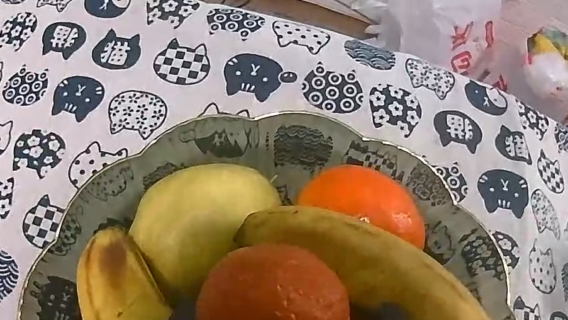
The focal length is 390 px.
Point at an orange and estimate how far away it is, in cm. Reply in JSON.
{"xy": [355, 191], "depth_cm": 16.8}
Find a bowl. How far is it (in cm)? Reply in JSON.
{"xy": [299, 145], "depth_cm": 21.0}
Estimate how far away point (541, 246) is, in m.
0.232
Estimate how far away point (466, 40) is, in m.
0.596
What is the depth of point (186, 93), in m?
0.248
